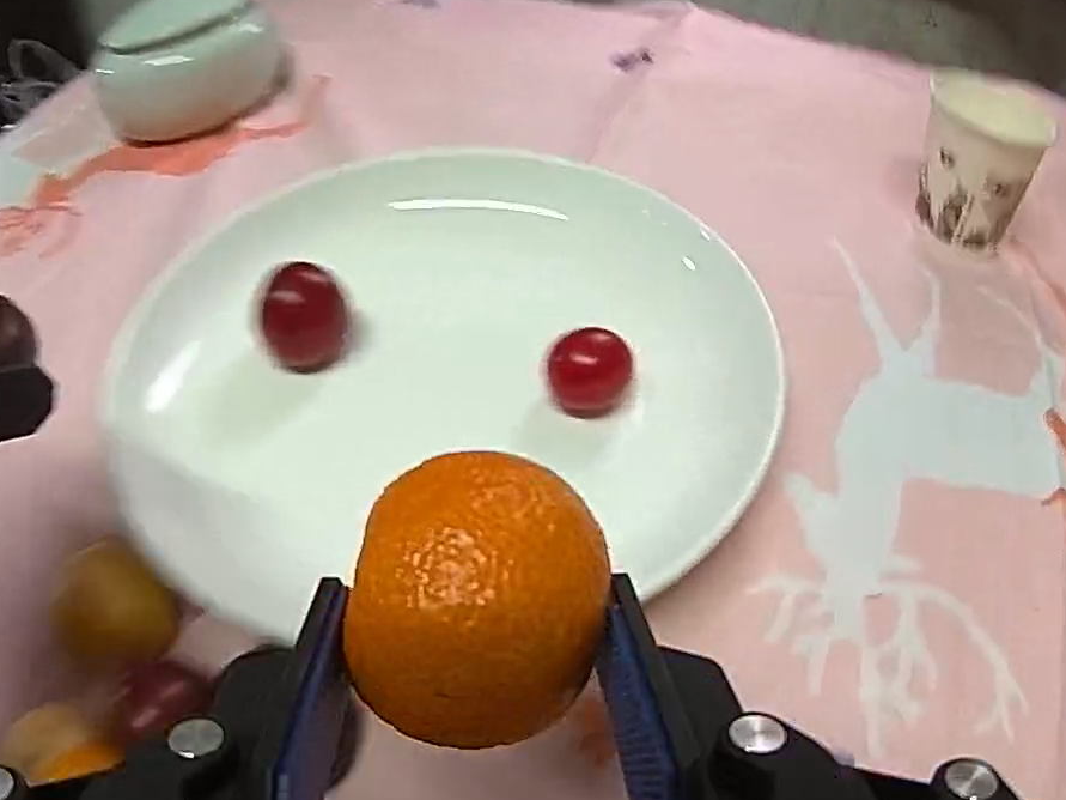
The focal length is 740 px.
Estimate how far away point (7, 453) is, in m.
0.285
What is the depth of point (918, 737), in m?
0.184
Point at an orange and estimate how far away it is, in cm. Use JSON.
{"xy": [475, 600], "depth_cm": 10.0}
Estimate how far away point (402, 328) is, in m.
0.309
